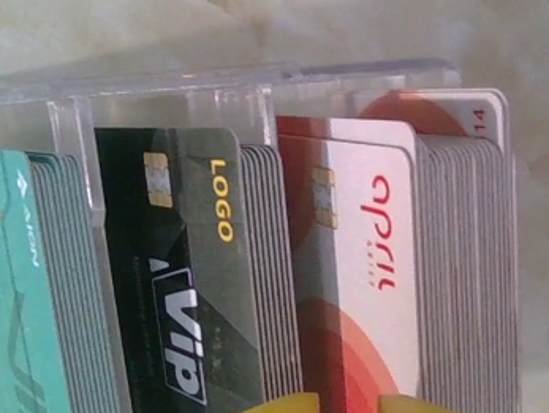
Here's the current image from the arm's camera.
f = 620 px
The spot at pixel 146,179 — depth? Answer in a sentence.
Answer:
I'd estimate 13.1cm.
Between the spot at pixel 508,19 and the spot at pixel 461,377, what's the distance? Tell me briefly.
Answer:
Estimated: 11.0cm.
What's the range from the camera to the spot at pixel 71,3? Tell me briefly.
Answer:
About 16.1cm.
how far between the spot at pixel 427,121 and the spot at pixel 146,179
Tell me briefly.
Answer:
Straight line: 5.9cm.
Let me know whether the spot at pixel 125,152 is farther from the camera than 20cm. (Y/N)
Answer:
N
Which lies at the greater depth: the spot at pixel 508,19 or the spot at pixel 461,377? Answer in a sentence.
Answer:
The farther one is the spot at pixel 508,19.
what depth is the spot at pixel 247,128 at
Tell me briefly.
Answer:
Maybe 11.4cm.
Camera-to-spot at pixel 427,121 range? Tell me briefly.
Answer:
Looks like 10.6cm.
